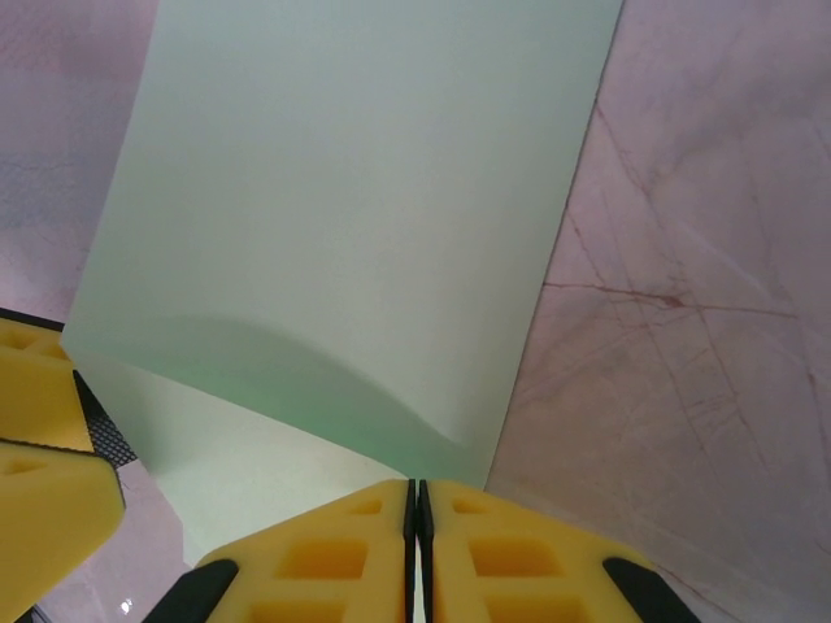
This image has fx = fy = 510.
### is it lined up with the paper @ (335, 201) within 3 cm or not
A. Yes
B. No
B

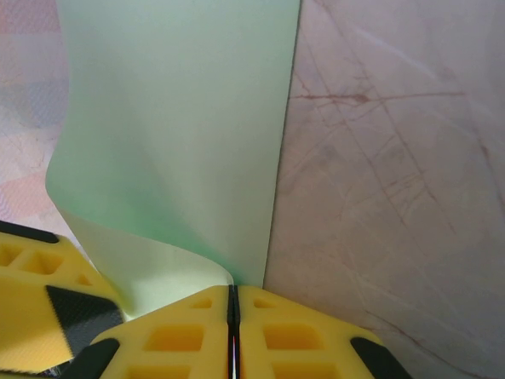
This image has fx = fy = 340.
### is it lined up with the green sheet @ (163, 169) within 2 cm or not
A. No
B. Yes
A

